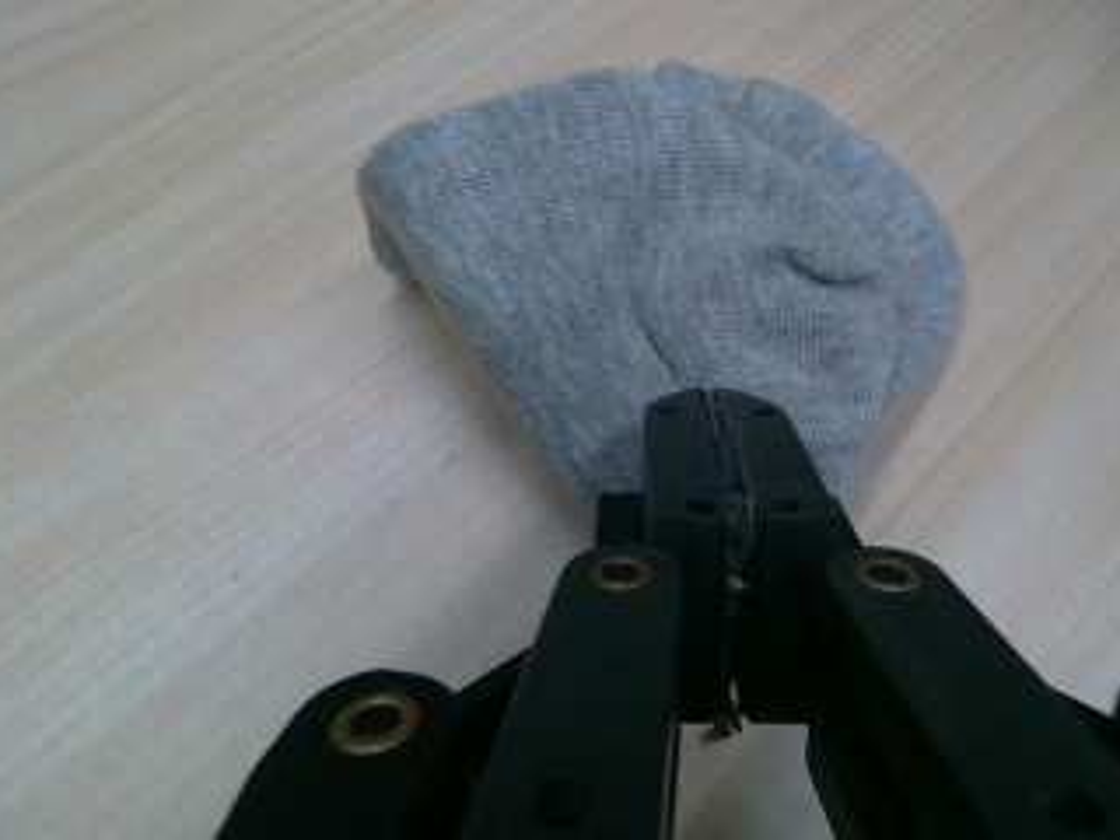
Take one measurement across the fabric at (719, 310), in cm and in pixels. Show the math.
Actual size ≈ 6.7 cm
Opposite edges: (540, 89), (853, 475)
Size in pixels = sqrt((853 - 540)^2 + (475 - 89)^2) = 497 px
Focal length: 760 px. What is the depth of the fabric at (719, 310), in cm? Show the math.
Depth = focal length * actual size / size in pixels = 760 * 6.7 / 497 = 10.2 cm
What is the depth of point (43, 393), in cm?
11.7
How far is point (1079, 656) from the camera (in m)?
0.111
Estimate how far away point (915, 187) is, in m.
0.131
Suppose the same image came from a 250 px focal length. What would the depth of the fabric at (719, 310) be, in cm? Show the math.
Depth = focal length * actual size / size in pixels = 250 * 6.7 / 497 = 3.4 cm
